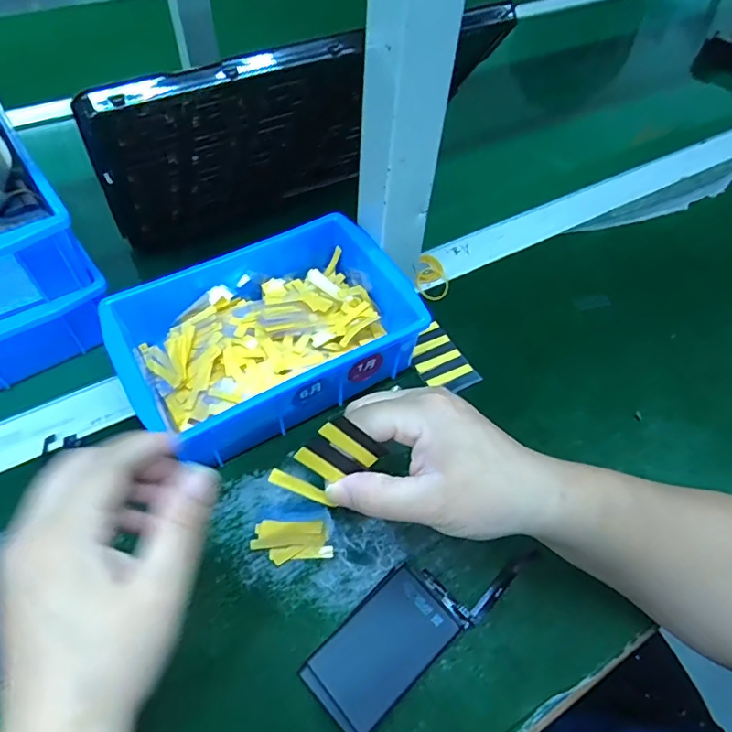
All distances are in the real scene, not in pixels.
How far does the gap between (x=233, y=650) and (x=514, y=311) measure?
33.1cm

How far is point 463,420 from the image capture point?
0.241 metres

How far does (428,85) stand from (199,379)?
24.2 centimetres

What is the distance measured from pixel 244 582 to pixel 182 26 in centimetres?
65.1

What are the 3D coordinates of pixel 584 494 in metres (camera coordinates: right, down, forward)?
(0.106, 0.062, 0.246)

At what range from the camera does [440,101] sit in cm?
31.6

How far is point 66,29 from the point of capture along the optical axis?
698 mm

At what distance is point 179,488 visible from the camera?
221 millimetres

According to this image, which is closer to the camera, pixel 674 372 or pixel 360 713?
pixel 360 713

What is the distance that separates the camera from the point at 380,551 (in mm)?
324

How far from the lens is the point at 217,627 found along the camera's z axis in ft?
0.970

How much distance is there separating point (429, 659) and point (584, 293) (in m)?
0.343

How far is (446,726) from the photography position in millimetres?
272

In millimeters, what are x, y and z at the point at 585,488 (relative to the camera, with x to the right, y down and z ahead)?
(107, 60, 249)

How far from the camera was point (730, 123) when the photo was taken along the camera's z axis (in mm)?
887

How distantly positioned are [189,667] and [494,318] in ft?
1.097

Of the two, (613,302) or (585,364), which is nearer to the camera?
(585,364)

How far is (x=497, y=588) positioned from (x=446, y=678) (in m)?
0.058

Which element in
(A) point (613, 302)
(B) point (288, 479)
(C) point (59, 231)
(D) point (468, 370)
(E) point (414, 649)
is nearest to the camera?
(B) point (288, 479)

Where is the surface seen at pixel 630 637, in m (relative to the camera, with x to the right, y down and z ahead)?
(0.156, 0.159, 0.299)

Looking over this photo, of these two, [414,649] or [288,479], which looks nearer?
[288,479]

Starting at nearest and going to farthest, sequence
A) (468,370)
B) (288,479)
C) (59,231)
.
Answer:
1. (288,479)
2. (59,231)
3. (468,370)

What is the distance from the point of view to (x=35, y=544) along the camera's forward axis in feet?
0.638
